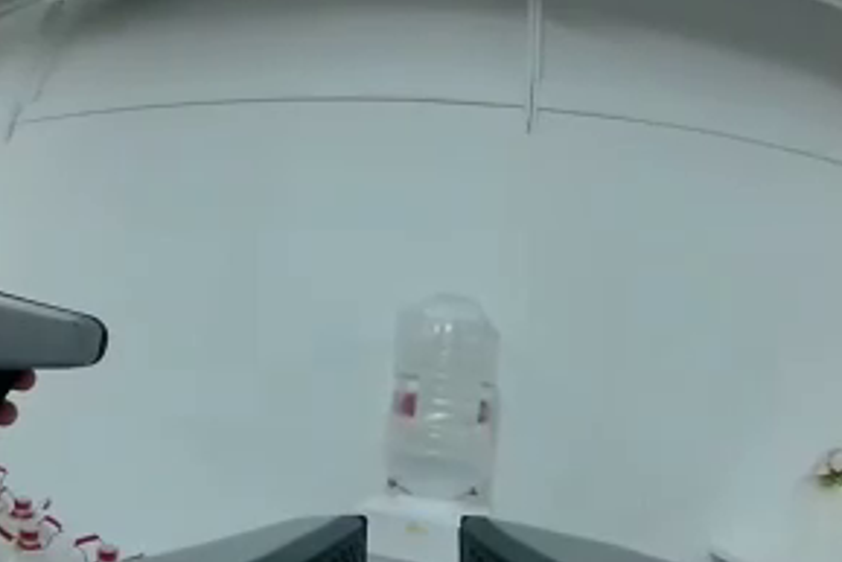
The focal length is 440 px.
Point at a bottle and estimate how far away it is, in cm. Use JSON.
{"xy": [441, 429], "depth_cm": 97.2}
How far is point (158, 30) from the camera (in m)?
1.79
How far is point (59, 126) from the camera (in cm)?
172.6
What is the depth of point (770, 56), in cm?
138.7
